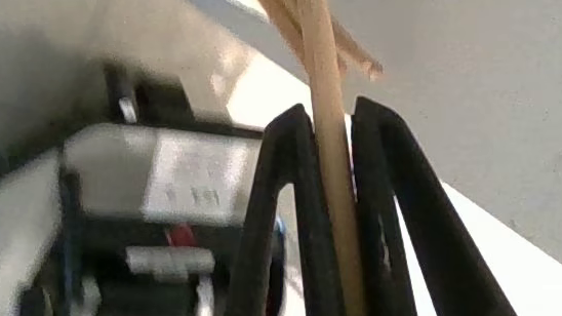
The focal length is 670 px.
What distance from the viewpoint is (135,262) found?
0.746 metres

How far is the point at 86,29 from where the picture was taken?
881 millimetres

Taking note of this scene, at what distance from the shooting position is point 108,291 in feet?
2.652

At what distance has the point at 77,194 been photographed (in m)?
0.678

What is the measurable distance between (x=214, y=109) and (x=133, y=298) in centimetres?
31.6

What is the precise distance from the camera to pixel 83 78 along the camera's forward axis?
0.902m

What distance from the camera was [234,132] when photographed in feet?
2.463

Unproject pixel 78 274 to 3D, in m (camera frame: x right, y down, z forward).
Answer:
(-0.231, 0.132, 0.754)

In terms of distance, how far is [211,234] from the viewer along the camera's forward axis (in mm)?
770

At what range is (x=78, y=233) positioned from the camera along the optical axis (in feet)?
2.304

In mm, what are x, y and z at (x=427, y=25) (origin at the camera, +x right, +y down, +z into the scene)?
(60, -54, 272)

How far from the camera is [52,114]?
904mm

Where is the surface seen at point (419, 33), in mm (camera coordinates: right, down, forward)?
(57, -52, 275)
